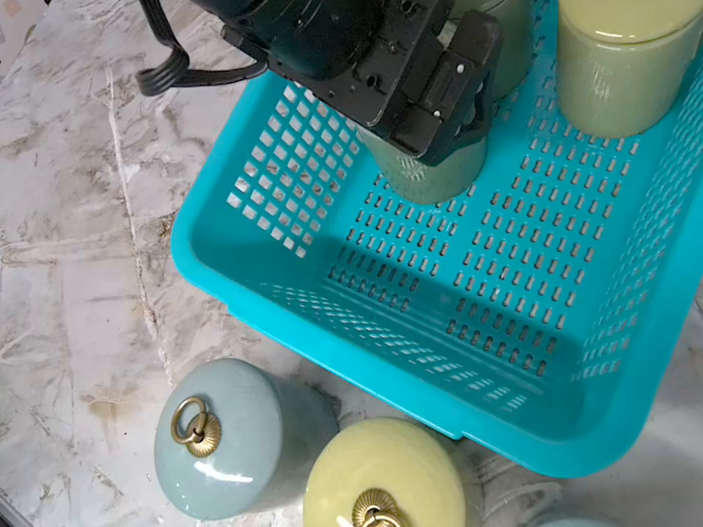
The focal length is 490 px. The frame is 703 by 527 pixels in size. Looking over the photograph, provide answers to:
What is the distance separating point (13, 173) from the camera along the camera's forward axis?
1.827 ft

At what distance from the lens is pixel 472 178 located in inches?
13.68

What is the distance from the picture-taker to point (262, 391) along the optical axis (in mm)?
266

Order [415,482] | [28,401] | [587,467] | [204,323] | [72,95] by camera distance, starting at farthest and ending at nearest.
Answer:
1. [72,95]
2. [28,401]
3. [204,323]
4. [415,482]
5. [587,467]

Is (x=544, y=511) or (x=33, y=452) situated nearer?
(x=544, y=511)

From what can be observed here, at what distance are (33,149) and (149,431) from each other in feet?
1.107

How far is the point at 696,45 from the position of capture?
0.874 feet

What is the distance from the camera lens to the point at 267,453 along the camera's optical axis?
25.3 cm

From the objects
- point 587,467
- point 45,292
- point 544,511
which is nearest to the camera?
point 587,467

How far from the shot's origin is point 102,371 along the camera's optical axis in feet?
1.394

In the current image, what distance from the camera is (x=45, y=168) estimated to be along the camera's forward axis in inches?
21.29

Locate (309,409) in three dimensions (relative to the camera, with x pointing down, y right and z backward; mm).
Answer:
(84, -25, -300)

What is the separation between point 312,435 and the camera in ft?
0.955

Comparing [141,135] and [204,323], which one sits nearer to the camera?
[204,323]

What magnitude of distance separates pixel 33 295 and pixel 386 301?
13.76 inches

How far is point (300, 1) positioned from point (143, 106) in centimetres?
37.3

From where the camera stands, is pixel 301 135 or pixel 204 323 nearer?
pixel 301 135

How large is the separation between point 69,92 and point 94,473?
1.248ft

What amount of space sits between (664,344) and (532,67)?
246mm

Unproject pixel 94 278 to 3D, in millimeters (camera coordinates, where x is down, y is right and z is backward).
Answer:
(15, -230, -465)

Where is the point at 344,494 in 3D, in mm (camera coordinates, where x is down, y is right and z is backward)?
(102, -3, -225)

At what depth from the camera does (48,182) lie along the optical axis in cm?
53.1

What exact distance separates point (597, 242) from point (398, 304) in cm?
13.6
